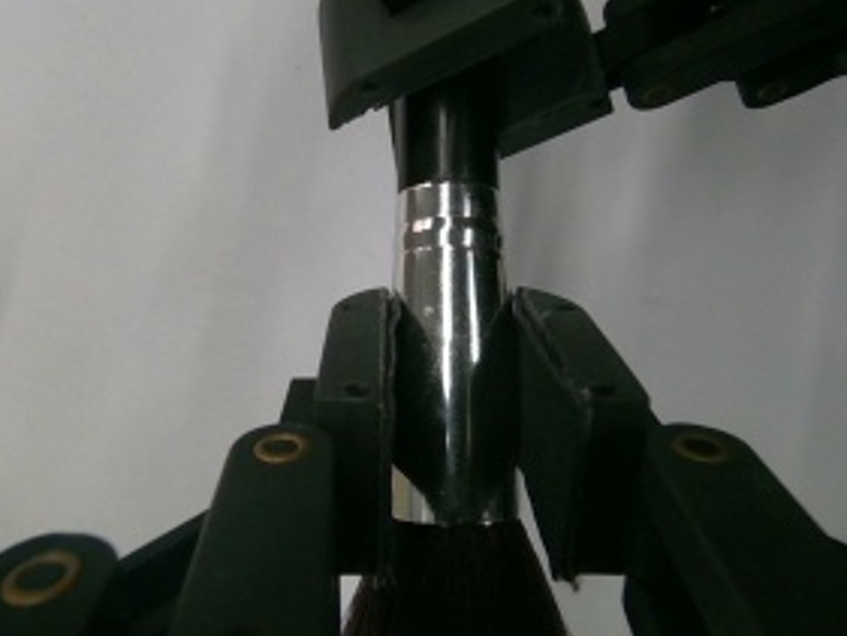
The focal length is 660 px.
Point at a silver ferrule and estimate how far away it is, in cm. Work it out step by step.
Position in the image: (453, 444)
Edge pixels: (456, 182), (456, 522)
Span in pixels = 522 − 182 = 340 px
True span ≈ 4.4 cm
Distance from the camera = focal length × true span / span in pixels = 660 × 4.4 / 340 = 8.5 cm
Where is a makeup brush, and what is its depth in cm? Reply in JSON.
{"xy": [453, 610], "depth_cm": 7.7}
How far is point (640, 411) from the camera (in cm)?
7.0
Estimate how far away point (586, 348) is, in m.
0.079
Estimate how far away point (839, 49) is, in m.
0.108
